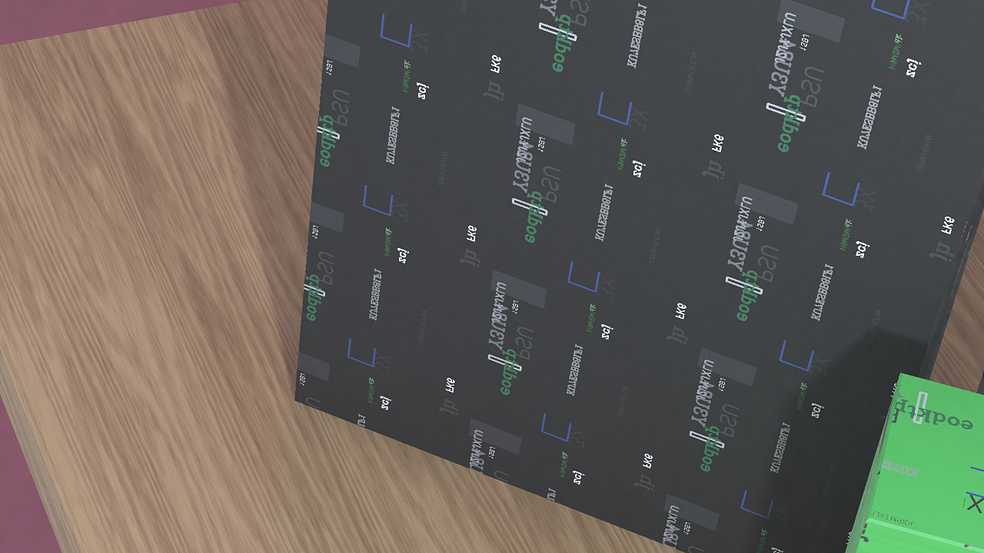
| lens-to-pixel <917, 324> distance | 90.3 cm. |
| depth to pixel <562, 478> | 101.9 cm. |
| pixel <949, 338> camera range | 111.1 cm. |
